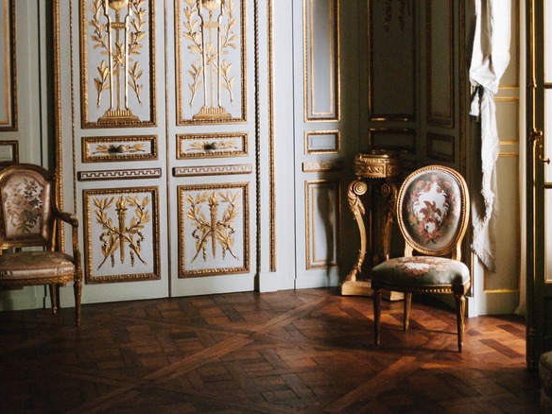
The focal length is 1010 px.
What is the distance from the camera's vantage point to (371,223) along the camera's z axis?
20.2ft

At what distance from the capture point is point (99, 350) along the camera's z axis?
493 centimetres

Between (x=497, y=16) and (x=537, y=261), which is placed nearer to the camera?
(x=537, y=261)

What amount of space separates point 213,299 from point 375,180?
1.21 metres

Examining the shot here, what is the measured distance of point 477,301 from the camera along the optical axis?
18.0 feet

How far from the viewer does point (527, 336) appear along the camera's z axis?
4423 millimetres

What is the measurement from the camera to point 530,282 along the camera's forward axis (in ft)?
14.4

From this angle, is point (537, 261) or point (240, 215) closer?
point (537, 261)

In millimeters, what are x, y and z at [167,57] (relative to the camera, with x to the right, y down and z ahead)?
(-631, -874, 5911)

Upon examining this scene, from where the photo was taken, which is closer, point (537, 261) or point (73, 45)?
point (537, 261)

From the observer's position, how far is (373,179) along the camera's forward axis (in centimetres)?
608

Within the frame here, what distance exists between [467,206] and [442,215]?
0.46ft

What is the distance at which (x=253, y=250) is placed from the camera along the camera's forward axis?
20.3 feet

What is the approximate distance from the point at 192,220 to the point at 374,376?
198 cm

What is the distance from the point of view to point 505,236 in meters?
5.49

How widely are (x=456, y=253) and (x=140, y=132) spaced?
200cm

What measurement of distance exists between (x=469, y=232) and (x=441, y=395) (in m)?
1.49

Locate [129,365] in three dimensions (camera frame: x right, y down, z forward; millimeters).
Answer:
(-671, 728, 4666)

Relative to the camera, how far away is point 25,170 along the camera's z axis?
222 inches

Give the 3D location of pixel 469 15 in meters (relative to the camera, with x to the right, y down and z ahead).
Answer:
(1.02, -1.01, 5.30)

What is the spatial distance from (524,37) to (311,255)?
74.6 inches
